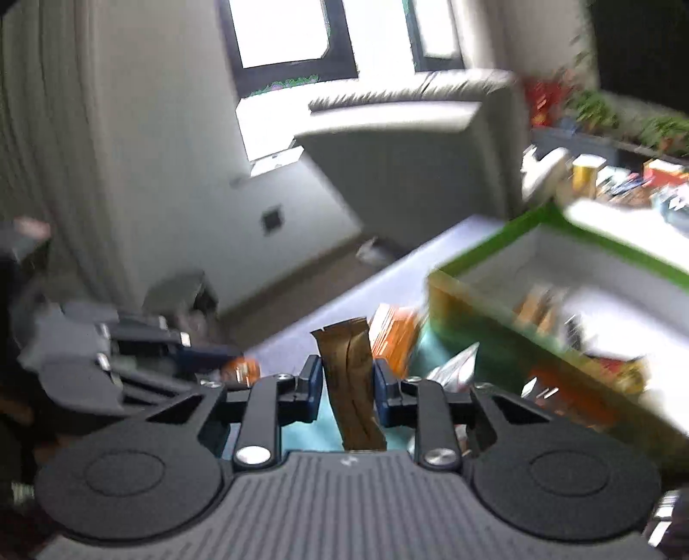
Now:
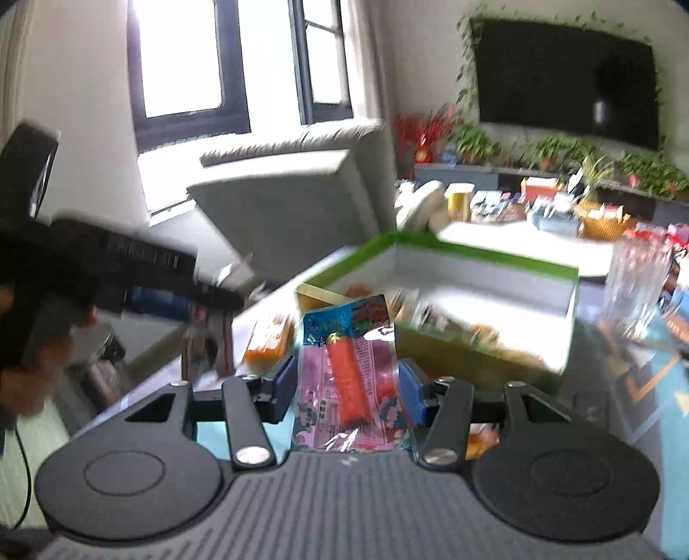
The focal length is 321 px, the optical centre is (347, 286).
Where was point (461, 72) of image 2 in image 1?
[579, 33]
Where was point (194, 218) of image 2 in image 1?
[300, 169]
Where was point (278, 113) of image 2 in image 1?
[389, 63]
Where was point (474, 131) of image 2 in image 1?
[594, 99]
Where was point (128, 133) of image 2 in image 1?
[224, 80]
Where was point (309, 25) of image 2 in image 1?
out of view
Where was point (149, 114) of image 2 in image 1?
[246, 63]
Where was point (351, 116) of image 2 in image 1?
[466, 71]
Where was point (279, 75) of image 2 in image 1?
[388, 24]
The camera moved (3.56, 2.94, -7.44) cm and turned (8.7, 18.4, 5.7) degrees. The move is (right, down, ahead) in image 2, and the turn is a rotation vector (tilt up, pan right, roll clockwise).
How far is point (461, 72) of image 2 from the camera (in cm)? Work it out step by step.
Same point in image 1: (579, 33)
Lens distortion: too large to triangulate
Depth ≈ 203.6 cm
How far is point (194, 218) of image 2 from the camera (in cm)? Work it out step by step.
Same point in image 1: (300, 169)
Lens distortion: too large to triangulate
Depth ≈ 124.3 cm
